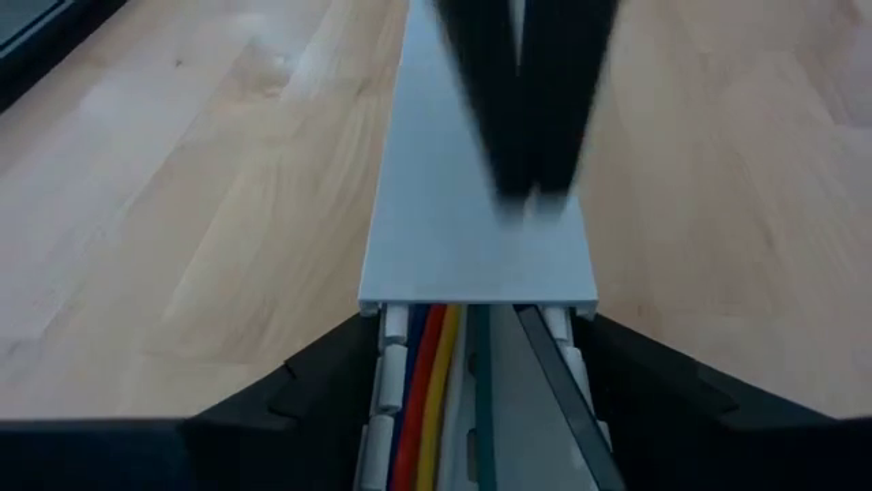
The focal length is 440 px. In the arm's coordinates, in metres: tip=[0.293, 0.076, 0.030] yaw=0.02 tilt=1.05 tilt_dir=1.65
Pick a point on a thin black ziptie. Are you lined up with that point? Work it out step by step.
Thin black ziptie: at (567, 389)
Where the gripper would land, going straight down: (480, 327)
Error right in the image ≈ 0.016 m
Error up in the image ≈ -0.021 m
Image right, in the arm's axes = (cos(yaw), sin(yaw)) = (cos(0.02), sin(0.02)) = (1.000, 0.020)
Image up, in the arm's axes = (-sin(yaw), cos(yaw)) = (-0.020, 1.000)
Move = error right × image right + error up × image up = 0.016 × (1.000, 0.020) + (-0.021) × (-0.020, 1.000) = (0.016, -0.021) m
Goal = tip + move = (0.293, 0.076) + (0.016, -0.021) = (0.309, 0.055) m
Length of the move = √(0.016² + (-0.021)²) = 0.026 m
Lined up (within 0.02 m)? 0.026 ≥ 0.02, so no
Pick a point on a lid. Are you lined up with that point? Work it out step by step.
Lid: at (476, 205)
Where the gripper would land, going straight down: (480, 327)
Error right in the image ≈ 0.001 m
Error up in the image ≈ 0.022 m
Image right, in the arm's axes = (cos(yaw), sin(yaw)) = (cos(0.02), sin(0.02)) = (1.000, 0.020)
Image up, in the arm's axes = (-sin(yaw), cos(yaw)) = (-0.020, 1.000)
Move = error right × image right + error up × image up = 0.001 × (1.000, 0.020) + 0.022 × (-0.020, 1.000) = (0.001, 0.022) m
Goal = tip + move = (0.293, 0.076) + (0.001, 0.022) = (0.294, 0.098) m
Length of the move = √(0.001² + 0.022²) = 0.022 m
Lined up (within 0.02 m)? 0.022 ≥ 0.02, so no
